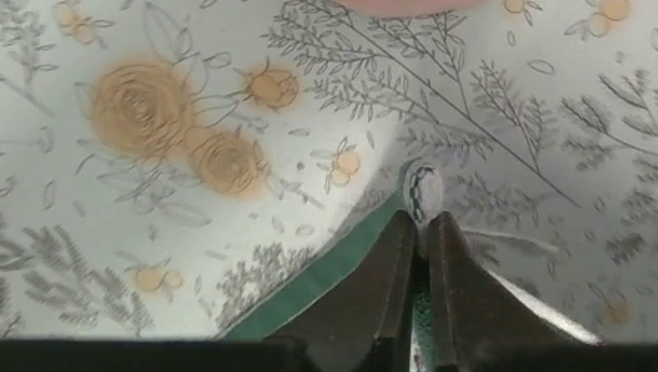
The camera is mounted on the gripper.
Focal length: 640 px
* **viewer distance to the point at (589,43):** 9.9 inches
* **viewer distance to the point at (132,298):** 12.2 inches
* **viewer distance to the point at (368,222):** 11.3 inches
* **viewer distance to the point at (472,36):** 10.1 inches
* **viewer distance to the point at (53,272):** 12.2 inches
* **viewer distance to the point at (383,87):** 10.5 inches
